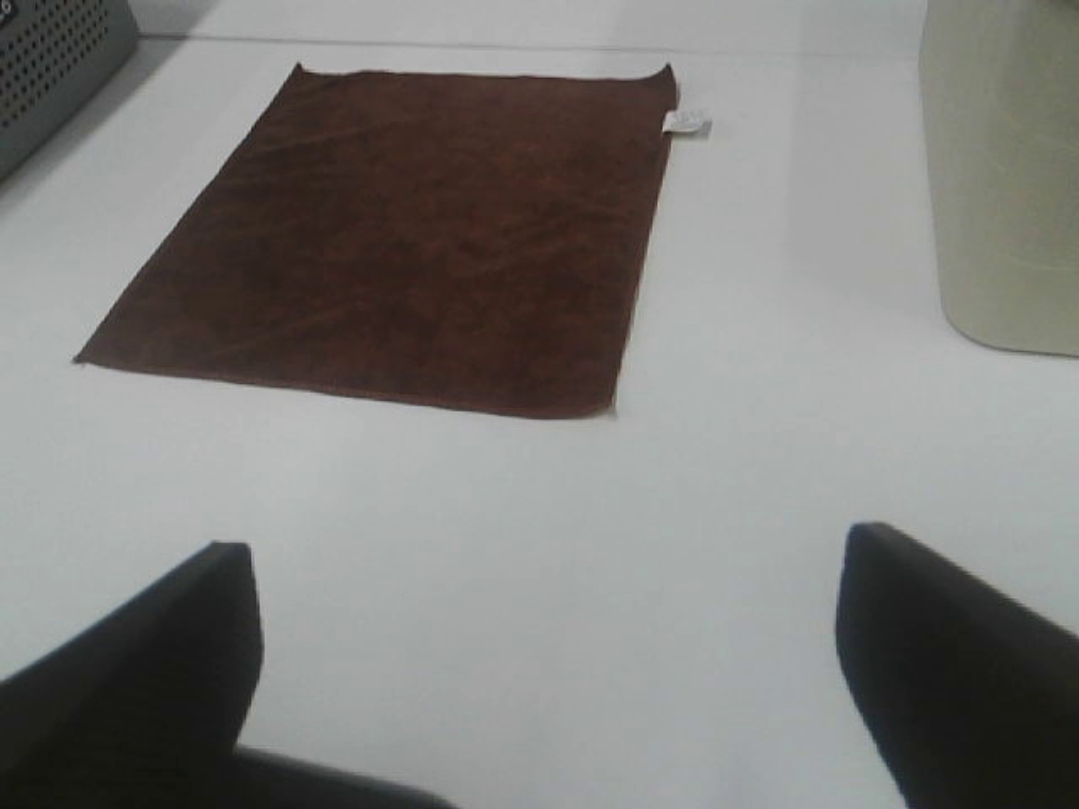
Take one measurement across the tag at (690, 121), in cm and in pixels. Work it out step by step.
Real size ≈ 3.3 cm
Edges: (663, 121), (710, 121)
Size in the image = 710 - 663 = 47 px
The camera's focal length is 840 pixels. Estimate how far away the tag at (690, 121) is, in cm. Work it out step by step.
Depth = focal length * real size / size in the image = 840 * 3.3 / 47 = 59.0 cm
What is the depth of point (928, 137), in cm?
56.0
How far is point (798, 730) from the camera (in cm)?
34.6
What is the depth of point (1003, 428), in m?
0.428
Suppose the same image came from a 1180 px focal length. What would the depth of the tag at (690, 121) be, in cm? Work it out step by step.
Depth = focal length * real size / size in the image = 1180 * 3.3 / 47 = 82.9 cm
